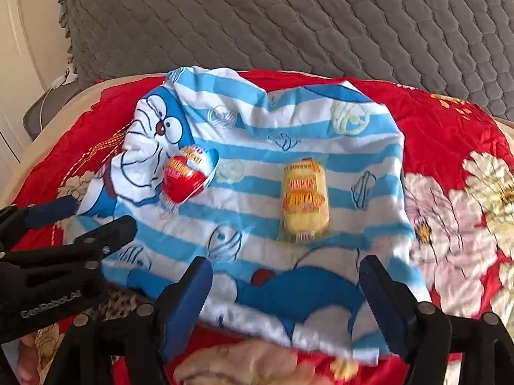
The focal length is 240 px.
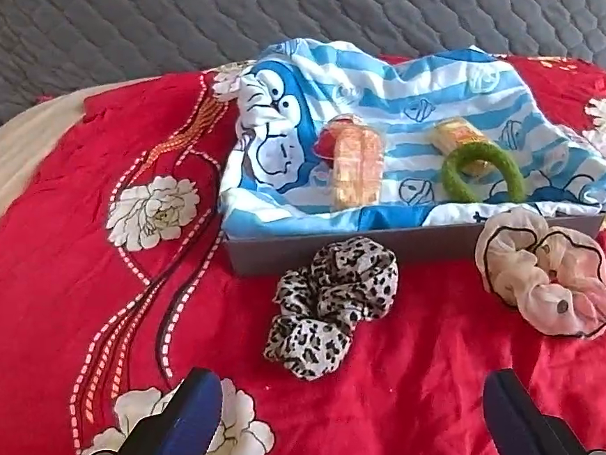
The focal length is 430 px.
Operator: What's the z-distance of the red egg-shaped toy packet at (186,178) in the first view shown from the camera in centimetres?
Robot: Roughly 21.5 cm from the viewpoint.
